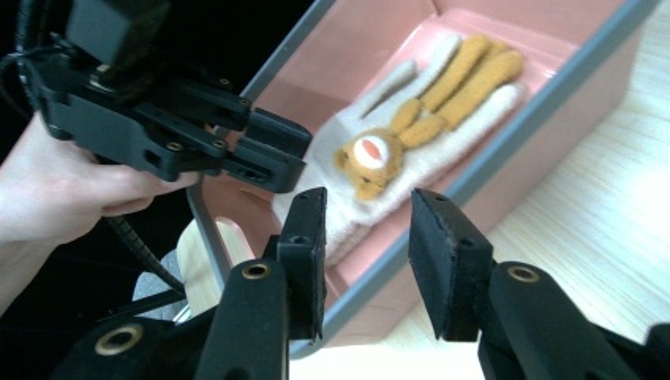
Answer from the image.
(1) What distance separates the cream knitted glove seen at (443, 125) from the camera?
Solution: 21.8 centimeters
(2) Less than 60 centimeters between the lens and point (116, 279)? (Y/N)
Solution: N
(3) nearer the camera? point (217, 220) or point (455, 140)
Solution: Point (455, 140)
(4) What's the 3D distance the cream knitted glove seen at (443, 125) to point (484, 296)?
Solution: 16.4 centimeters
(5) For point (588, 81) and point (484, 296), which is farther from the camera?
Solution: Point (588, 81)
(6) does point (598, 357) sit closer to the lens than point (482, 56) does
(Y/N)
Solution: Y
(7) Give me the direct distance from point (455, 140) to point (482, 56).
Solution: 6.9 centimeters
